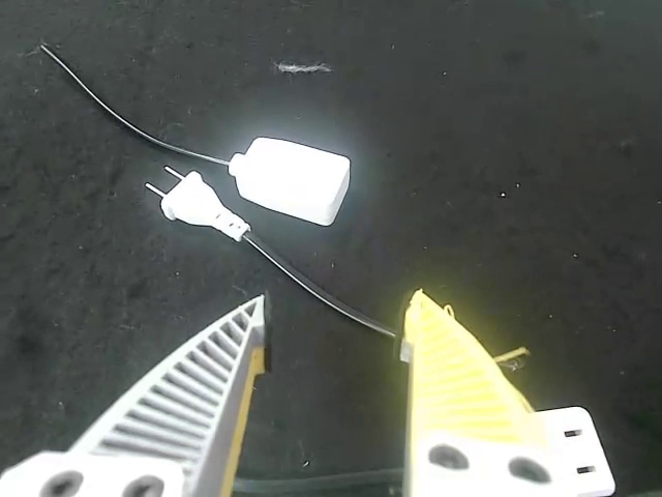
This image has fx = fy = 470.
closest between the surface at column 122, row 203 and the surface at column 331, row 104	the surface at column 122, row 203
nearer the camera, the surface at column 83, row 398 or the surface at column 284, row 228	the surface at column 83, row 398
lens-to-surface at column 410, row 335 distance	4.1 in
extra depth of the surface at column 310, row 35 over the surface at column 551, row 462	8.9 in
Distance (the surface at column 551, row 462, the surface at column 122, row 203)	8.2 in
